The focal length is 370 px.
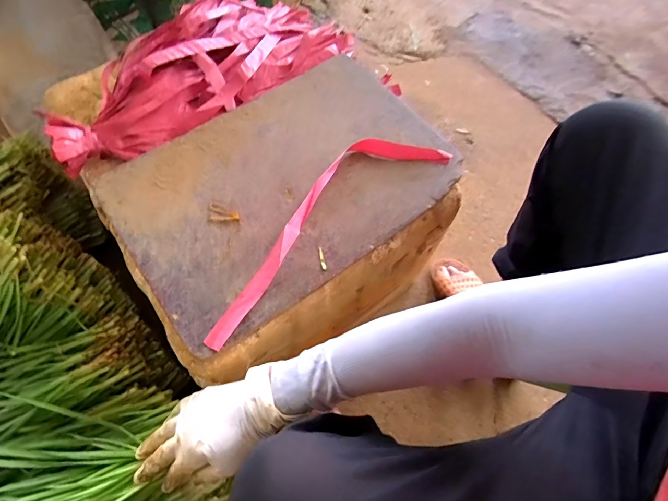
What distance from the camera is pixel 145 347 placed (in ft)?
1.652

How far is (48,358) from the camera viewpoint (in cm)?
43.8

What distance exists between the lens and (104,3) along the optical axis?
788mm

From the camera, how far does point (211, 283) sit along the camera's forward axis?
417 mm

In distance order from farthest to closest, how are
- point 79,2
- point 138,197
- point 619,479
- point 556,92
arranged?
point 556,92, point 79,2, point 138,197, point 619,479

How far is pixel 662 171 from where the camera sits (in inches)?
16.58

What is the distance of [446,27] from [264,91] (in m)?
0.781

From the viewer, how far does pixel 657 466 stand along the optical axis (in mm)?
328

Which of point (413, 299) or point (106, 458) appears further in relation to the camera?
point (413, 299)

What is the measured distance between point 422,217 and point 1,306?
0.548m

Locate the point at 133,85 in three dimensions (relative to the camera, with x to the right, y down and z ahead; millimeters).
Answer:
(-282, -232, 500)

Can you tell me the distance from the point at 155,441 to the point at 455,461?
297mm

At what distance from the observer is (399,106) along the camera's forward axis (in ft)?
1.794

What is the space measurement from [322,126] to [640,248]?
40.3 centimetres

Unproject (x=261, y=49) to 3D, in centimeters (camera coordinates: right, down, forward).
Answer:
(-11.2, -30.7, 56.4)

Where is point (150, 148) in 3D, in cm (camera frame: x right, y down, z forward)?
(-25.9, -14.4, 50.3)

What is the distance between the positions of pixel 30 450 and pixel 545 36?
1417mm

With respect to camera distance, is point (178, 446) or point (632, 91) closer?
point (178, 446)

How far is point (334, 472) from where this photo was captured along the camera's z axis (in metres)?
0.255

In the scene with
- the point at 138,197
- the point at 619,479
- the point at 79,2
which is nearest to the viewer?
the point at 619,479

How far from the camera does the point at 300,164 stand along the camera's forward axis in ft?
1.648

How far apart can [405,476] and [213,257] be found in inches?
11.55

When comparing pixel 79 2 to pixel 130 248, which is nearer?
pixel 130 248
